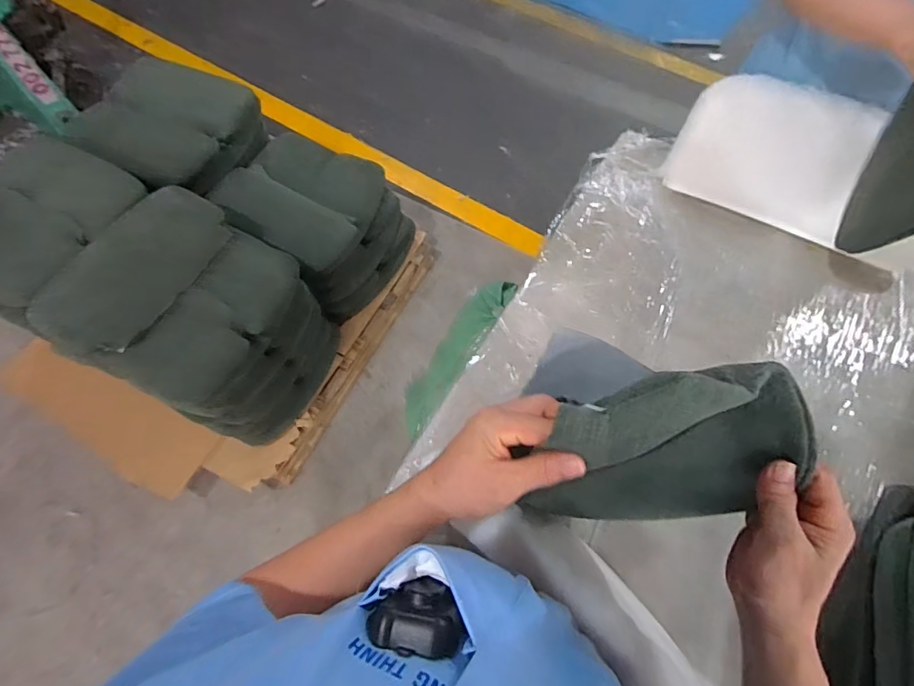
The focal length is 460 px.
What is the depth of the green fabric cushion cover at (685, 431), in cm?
43.8
